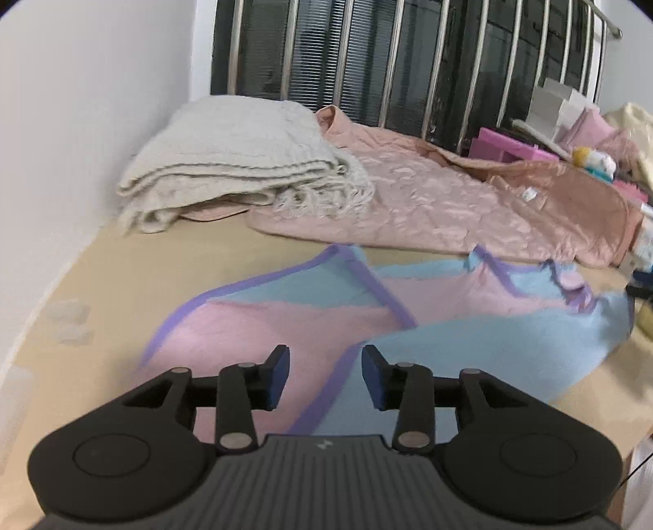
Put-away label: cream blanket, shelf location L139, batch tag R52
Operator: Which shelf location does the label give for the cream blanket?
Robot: Shelf location L139
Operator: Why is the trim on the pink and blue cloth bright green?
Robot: The trim on that cloth is actually purple, not green.
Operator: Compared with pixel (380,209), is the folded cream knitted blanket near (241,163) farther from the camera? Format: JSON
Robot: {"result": false}
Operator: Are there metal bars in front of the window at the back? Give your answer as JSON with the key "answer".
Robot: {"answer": "yes"}
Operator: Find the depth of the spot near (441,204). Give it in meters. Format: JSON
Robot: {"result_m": 0.473}
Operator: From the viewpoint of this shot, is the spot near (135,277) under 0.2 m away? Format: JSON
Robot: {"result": false}
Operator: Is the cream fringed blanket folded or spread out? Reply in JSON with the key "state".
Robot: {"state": "folded"}
